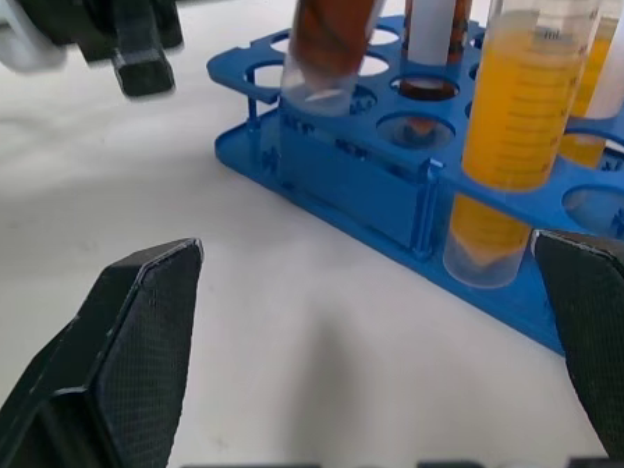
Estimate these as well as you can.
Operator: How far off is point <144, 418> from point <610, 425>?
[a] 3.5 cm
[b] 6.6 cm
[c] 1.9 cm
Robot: [b] 6.6 cm
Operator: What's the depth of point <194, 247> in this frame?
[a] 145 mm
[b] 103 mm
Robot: [b] 103 mm
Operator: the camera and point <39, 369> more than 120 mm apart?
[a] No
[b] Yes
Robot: [a] No
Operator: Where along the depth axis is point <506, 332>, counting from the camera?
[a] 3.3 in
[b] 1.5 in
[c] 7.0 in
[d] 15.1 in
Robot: [c] 7.0 in
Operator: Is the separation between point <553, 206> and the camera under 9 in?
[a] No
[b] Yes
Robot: [b] Yes
